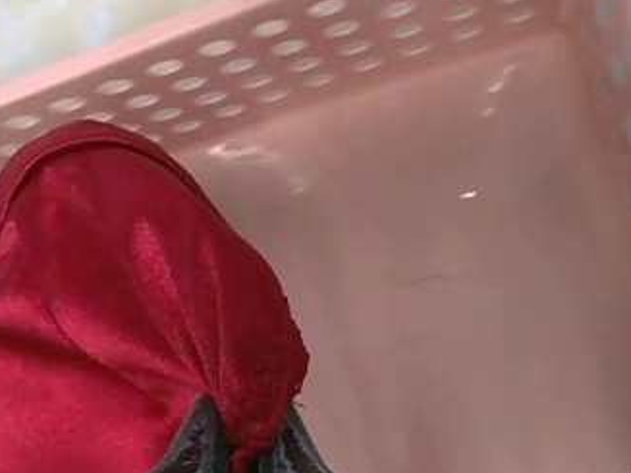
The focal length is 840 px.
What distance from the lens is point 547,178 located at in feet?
0.852

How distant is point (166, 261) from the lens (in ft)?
0.473

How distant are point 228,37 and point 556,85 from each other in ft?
0.346

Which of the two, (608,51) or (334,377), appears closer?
(608,51)

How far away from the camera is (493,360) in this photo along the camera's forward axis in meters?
0.260

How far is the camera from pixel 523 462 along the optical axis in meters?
0.256

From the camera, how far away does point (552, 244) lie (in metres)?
0.258

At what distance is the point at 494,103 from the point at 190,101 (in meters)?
0.094

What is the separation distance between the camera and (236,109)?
0.260m

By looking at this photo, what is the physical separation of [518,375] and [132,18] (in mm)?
180

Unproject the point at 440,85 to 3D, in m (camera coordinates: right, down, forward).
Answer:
(0.039, -0.047, 0.268)

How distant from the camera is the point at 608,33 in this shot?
20.4 centimetres

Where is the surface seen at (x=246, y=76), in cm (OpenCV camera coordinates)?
(-2.0, -4.4, 23.6)

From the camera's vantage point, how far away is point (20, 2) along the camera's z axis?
312 millimetres

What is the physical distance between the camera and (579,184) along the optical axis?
257 millimetres

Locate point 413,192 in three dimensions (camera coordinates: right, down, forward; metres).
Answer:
(0.031, -0.014, 0.270)

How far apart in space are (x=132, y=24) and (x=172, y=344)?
190 mm

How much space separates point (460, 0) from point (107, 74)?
0.092 meters

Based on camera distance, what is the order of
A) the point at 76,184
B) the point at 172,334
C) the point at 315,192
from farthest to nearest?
the point at 315,192
the point at 76,184
the point at 172,334

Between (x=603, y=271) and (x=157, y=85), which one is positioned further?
(x=603, y=271)

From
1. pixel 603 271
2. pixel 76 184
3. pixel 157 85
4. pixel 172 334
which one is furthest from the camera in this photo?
pixel 603 271

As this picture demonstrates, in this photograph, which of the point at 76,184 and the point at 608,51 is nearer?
the point at 76,184

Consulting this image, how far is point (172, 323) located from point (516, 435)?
153 millimetres
